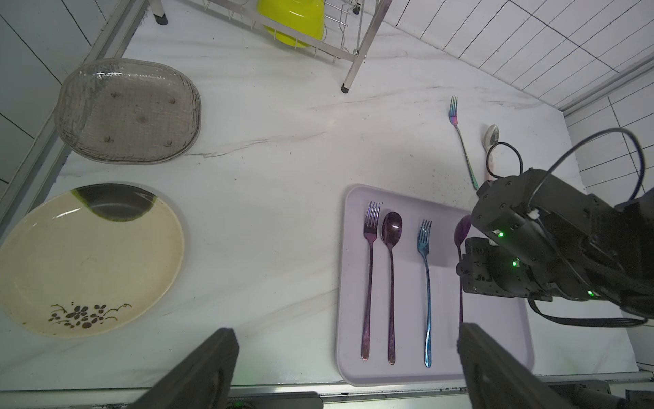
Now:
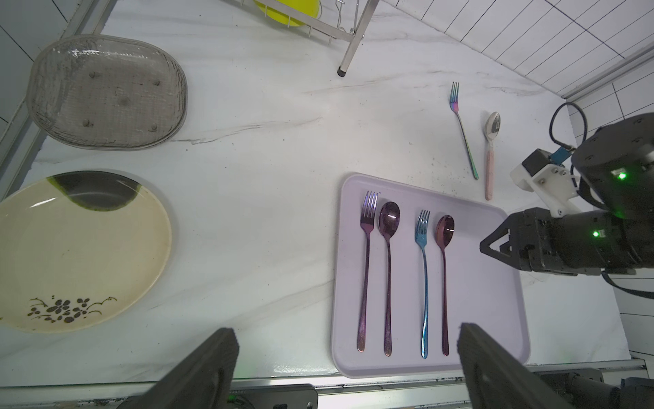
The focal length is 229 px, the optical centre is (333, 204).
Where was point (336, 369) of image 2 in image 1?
[341, 377]
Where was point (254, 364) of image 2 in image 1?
[261, 371]
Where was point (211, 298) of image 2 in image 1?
[220, 305]
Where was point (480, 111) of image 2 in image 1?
[479, 124]
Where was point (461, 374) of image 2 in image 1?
[464, 382]
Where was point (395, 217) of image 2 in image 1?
[398, 227]
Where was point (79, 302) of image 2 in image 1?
[96, 308]
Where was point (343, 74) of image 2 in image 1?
[347, 90]
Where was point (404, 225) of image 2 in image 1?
[406, 234]
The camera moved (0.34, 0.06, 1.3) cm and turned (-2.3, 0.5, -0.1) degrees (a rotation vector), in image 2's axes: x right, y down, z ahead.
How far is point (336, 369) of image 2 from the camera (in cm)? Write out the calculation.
Same point in image 1: (341, 377)
Lens distortion: small, but non-square pixels can throw off triangulation
Depth by eye ≈ 30.1 cm
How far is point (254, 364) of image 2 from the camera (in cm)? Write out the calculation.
Same point in image 1: (261, 371)
Lens distortion: small, but non-square pixels can throw off triangulation
Depth by eye ≈ 26.6 cm
